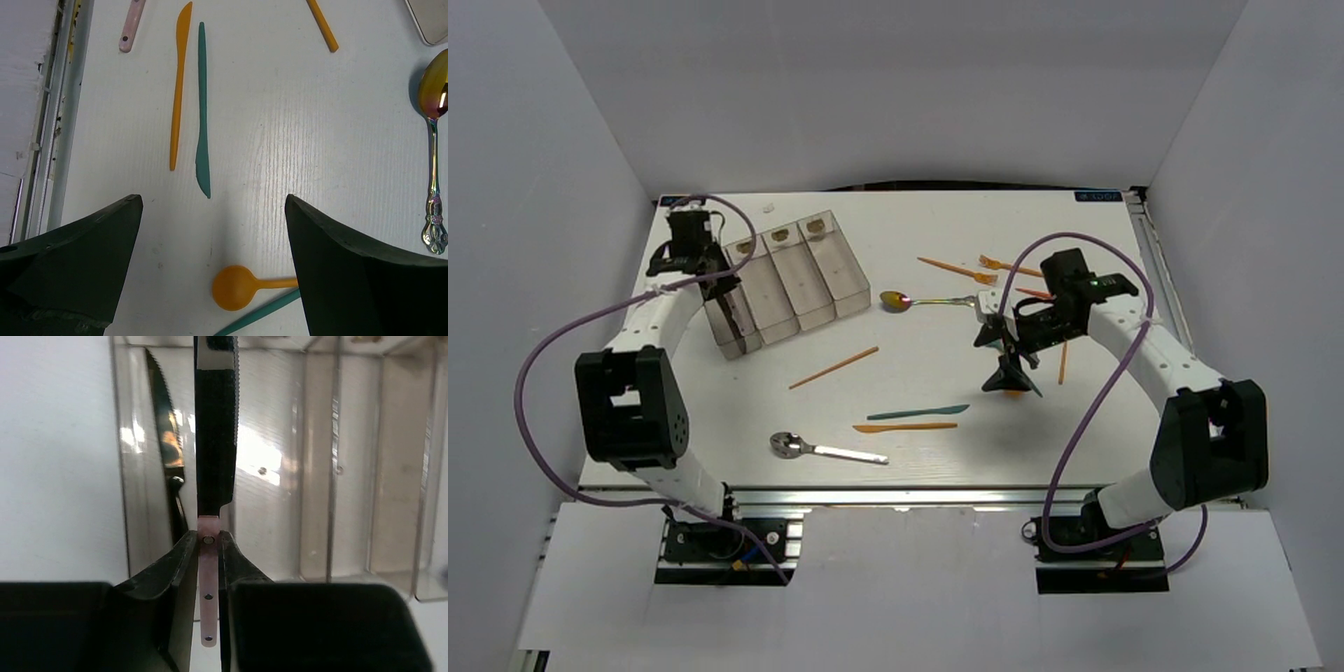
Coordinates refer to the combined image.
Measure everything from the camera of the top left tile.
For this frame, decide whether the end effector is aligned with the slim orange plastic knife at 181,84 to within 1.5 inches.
nope
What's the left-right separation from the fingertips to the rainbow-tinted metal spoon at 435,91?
It's 8.6 inches to the right.
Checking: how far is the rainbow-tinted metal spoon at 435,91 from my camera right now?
It's roughly 10.8 inches from the lens.
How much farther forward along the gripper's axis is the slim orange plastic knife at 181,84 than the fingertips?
About 6.9 inches along the axis.
